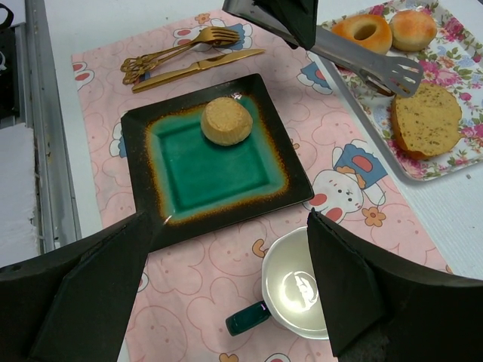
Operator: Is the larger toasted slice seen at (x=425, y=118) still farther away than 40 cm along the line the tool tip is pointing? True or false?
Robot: false
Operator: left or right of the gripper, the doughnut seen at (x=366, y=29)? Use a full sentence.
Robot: Relative to the gripper, the doughnut seen at (x=366, y=29) is on the right.
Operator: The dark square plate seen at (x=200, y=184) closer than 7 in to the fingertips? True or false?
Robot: false
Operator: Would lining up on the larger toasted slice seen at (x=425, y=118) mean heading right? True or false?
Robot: true
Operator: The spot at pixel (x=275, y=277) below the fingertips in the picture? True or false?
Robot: True.
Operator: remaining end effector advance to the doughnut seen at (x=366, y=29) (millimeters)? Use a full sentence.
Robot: Along the tool axis, the doughnut seen at (x=366, y=29) sits beyond the tool tip by 368 mm.
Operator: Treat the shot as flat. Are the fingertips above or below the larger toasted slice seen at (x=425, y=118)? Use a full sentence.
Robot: The fingertips appear below the larger toasted slice seen at (x=425, y=118) in the shot.
